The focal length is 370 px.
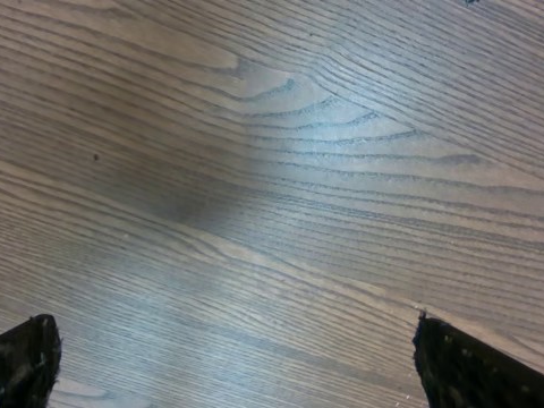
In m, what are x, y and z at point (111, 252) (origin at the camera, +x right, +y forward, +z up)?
(-0.118, 0.263, -0.036)

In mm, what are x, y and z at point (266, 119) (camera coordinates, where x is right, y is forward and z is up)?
(-4, 252, 57)

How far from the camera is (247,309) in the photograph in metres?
0.288

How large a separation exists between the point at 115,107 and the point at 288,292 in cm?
18.4

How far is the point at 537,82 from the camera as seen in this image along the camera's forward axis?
267 millimetres

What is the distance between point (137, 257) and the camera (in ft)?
0.873

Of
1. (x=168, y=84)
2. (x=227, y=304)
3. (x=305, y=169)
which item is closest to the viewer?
(x=168, y=84)

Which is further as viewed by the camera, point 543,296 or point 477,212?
point 543,296

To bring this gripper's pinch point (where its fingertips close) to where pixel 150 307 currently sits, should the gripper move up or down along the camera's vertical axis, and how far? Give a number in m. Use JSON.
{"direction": "down", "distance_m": 0.046}

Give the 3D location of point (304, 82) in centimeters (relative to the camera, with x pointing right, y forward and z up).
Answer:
(2.1, 24.8, 8.1)

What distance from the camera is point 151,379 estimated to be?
29.5 centimetres

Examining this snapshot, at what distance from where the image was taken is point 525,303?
1.031 ft

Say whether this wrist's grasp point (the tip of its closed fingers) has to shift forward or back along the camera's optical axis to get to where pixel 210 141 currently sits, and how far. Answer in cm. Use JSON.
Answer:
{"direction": "forward", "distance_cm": 15.6}

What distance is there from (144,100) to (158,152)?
35 millimetres

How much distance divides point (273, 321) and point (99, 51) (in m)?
0.231

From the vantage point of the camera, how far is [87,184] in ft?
0.813

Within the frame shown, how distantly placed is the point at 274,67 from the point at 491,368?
21.4 centimetres

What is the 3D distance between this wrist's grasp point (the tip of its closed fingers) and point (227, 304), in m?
0.196

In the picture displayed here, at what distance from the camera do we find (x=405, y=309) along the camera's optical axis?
304 mm

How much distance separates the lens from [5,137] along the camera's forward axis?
233mm

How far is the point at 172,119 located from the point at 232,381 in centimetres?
21.6

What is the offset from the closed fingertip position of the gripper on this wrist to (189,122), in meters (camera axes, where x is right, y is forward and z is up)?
(-0.047, 0.151, 0.089)

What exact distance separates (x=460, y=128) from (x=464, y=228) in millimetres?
76

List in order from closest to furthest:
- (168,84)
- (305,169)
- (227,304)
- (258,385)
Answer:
(168,84)
(305,169)
(227,304)
(258,385)

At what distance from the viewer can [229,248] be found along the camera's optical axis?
0.273 meters

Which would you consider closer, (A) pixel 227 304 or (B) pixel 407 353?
(A) pixel 227 304
